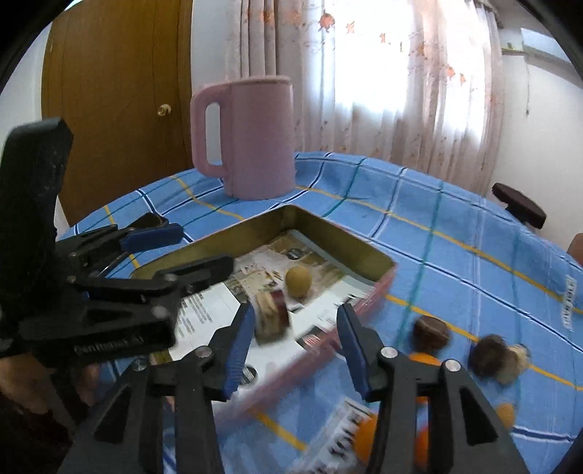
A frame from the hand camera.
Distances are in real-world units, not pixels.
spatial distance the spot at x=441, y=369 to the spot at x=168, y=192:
45.9 centimetres
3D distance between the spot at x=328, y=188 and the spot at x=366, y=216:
10.4 centimetres
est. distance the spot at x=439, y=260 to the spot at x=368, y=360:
23.6 centimetres
